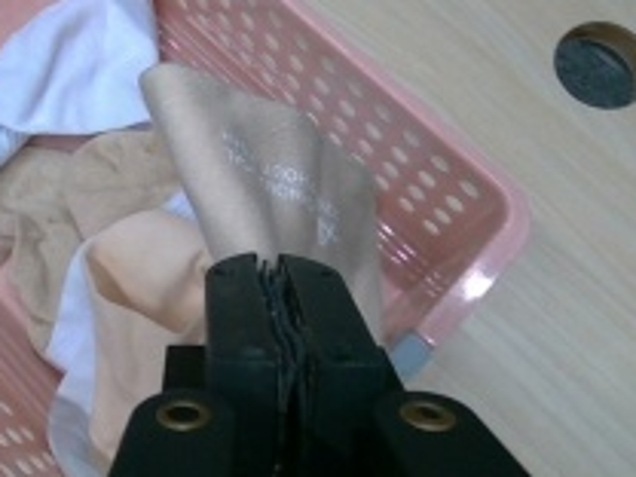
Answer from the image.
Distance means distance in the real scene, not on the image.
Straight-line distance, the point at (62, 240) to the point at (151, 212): six centimetres.
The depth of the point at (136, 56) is thirty-four centimetres.
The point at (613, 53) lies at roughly thirty-nine centimetres from the camera.
